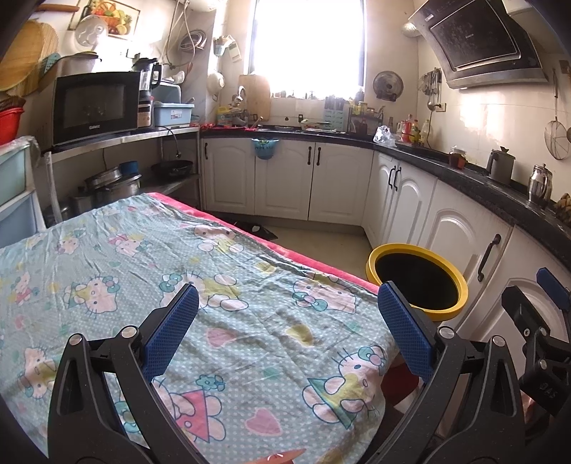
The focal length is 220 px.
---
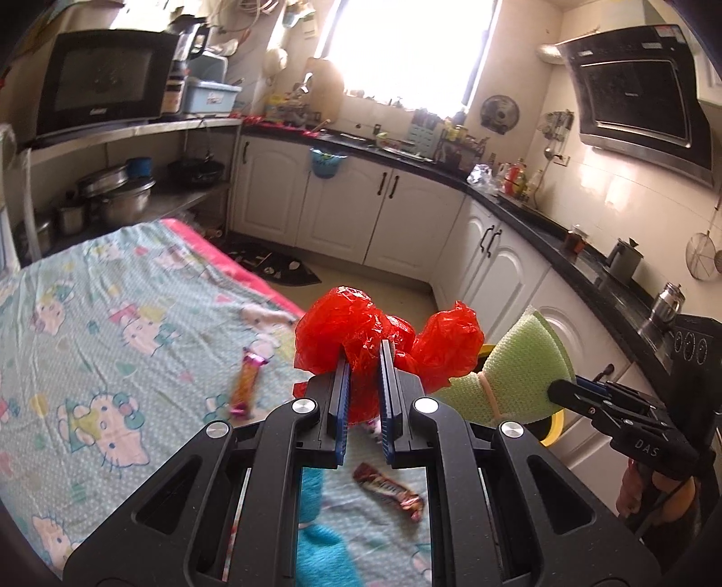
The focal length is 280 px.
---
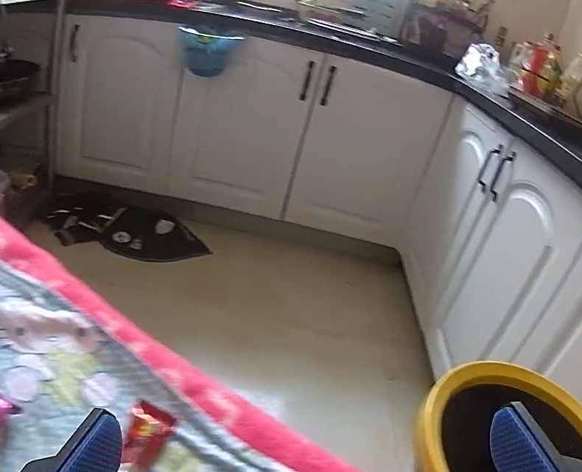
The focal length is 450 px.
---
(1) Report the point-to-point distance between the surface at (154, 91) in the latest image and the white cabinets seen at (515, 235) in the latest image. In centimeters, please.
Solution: 110.9 cm.
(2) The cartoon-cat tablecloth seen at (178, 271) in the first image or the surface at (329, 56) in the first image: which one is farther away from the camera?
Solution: The surface at (329, 56) in the first image.
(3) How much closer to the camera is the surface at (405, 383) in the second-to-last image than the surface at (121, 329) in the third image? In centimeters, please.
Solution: 24.8 cm.
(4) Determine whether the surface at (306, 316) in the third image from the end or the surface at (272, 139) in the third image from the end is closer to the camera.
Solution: The surface at (306, 316) in the third image from the end.
